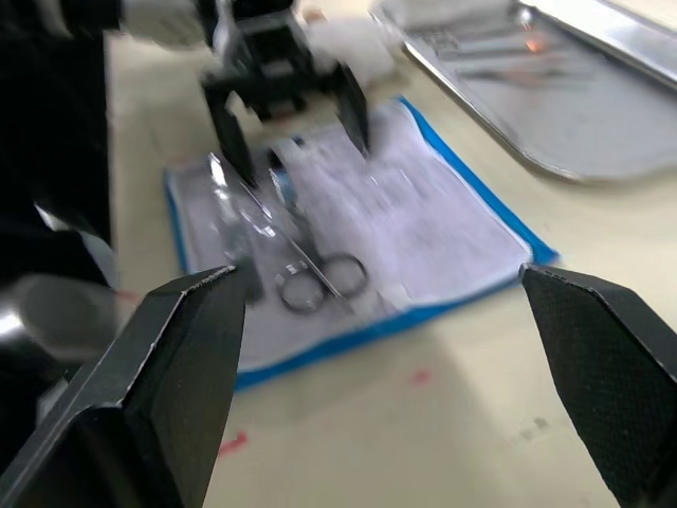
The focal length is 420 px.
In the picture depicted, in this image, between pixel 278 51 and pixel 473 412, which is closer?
pixel 473 412

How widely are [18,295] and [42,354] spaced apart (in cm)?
4.6

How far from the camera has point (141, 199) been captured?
27.5 centimetres

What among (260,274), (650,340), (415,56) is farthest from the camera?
(415,56)

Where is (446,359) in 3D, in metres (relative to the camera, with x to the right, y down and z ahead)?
(0.048, 0.051, 0.190)

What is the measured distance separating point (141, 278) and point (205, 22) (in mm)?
184

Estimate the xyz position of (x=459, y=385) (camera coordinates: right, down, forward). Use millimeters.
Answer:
(52, 61, 183)

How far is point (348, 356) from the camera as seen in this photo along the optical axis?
0.191 metres

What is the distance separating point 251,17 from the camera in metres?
0.255

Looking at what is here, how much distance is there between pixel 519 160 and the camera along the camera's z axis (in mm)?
280

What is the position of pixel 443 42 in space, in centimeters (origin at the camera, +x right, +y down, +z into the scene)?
(9.7, -19.5, 39.5)

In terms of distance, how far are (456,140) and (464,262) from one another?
4.43 inches

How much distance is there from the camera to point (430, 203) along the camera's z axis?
25.7 cm

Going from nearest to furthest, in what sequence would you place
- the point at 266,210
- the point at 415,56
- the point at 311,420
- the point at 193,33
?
the point at 311,420 → the point at 266,210 → the point at 193,33 → the point at 415,56

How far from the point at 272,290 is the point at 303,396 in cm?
5.9

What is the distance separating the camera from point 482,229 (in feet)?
0.789

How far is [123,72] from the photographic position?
16.52 inches

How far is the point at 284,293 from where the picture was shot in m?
0.214

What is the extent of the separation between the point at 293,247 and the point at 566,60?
0.309 meters

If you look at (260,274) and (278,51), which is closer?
(260,274)

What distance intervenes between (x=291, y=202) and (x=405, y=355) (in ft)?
0.395

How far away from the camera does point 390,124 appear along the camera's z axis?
30.9 centimetres
